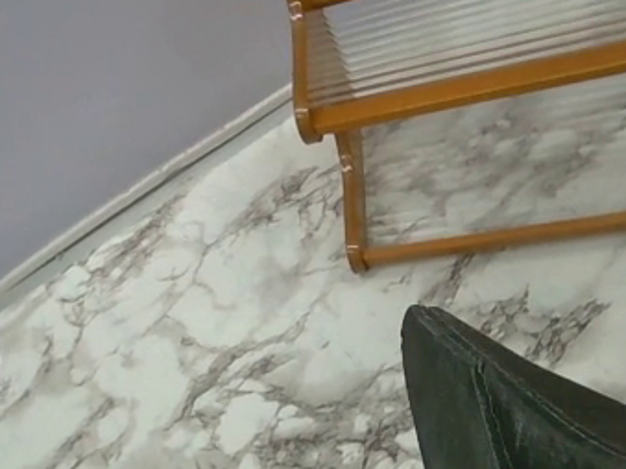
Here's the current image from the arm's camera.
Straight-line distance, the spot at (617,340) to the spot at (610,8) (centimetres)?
About 31.4cm apart.

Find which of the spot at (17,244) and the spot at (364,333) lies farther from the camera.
The spot at (17,244) is the more distant one.

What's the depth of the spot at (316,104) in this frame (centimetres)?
It's about 52.1cm away.

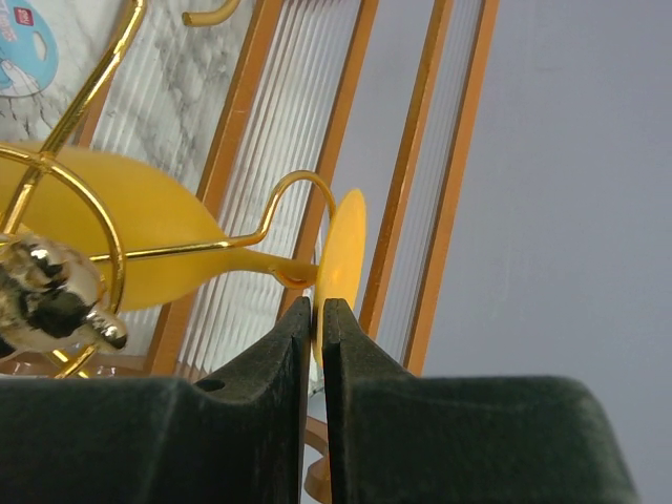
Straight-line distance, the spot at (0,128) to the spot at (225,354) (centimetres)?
About 34.4cm apart.

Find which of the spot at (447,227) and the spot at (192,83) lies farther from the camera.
The spot at (192,83) is the more distant one.

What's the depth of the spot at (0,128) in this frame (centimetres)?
It's about 32.4cm away.

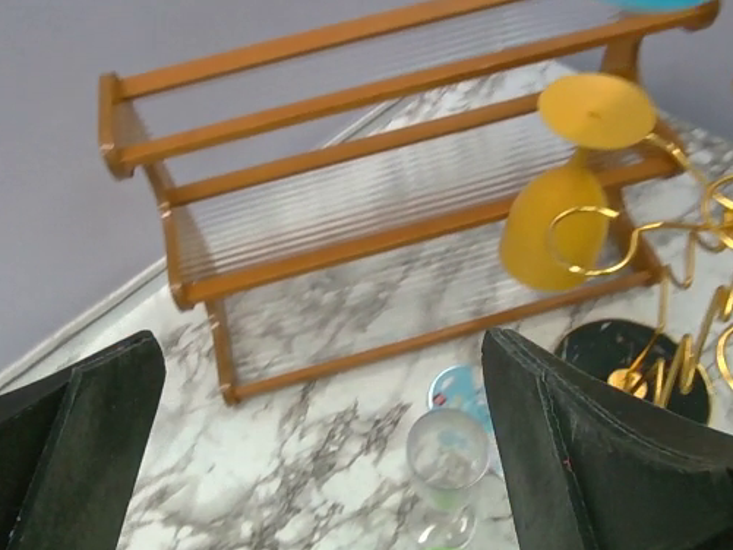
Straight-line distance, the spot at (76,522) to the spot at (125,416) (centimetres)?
About 2.6cm apart.

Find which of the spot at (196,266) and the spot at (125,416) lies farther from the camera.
The spot at (196,266) is the more distant one.

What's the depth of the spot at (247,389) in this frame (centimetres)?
It's about 59.9cm away.

